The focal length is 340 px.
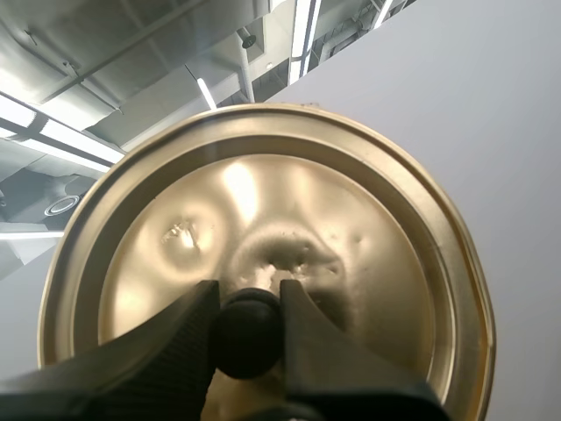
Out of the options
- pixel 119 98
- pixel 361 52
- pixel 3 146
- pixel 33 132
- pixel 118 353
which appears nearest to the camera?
pixel 118 353

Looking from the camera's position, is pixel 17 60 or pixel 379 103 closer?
pixel 379 103

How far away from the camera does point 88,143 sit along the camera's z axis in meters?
0.660

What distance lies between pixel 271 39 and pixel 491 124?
2.434 ft

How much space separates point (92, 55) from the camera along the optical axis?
61.4 centimetres

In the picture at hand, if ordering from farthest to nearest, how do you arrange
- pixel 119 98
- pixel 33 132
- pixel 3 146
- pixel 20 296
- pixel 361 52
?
pixel 3 146 > pixel 119 98 > pixel 33 132 > pixel 361 52 > pixel 20 296

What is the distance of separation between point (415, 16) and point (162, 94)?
0.579 metres

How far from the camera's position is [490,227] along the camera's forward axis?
444 millimetres

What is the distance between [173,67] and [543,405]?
2.844 ft

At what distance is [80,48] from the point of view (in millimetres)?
591

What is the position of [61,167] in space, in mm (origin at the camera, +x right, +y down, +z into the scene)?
(-713, -132, 1070)

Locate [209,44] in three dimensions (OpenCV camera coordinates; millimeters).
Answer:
(-168, -359, 735)

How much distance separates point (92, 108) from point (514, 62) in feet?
2.512

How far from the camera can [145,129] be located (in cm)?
87.4

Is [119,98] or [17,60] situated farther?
[119,98]

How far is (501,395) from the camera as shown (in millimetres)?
444

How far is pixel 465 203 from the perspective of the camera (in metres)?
0.441

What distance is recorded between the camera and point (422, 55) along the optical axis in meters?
0.440

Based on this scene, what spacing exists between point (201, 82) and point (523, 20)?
645 millimetres

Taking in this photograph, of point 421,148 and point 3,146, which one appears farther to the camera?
point 3,146

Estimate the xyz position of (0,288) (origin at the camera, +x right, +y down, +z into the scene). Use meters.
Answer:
(-0.310, 0.086, 0.366)

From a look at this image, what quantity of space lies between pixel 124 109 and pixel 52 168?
0.497 metres

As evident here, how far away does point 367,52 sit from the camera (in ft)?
1.430
